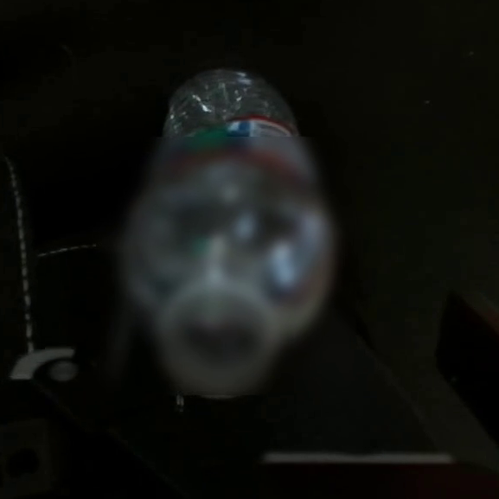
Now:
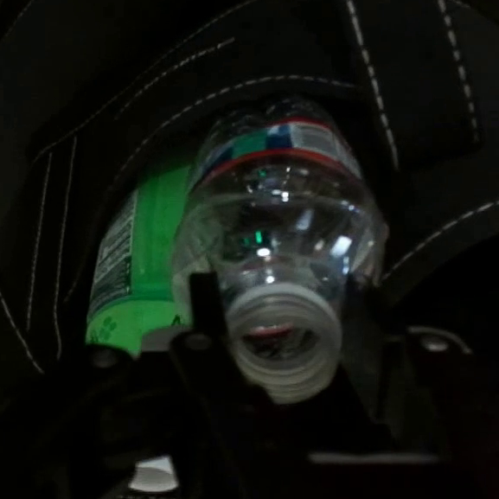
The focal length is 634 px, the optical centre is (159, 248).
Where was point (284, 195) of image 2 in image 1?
moved
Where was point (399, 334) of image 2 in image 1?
on the gripper
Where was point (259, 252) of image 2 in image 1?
moved
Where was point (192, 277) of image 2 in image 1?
on the gripper
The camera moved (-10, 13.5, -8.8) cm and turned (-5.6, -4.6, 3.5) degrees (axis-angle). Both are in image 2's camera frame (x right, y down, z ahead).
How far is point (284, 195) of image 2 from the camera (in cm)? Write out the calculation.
Same point in image 1: it moved, so can't triangulate
Depth by eye ~ 19.5 cm
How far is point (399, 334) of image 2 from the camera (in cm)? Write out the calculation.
Same point in image 1: it moves with the camera, so can't triangulate
Depth by eye ~ 13.4 cm
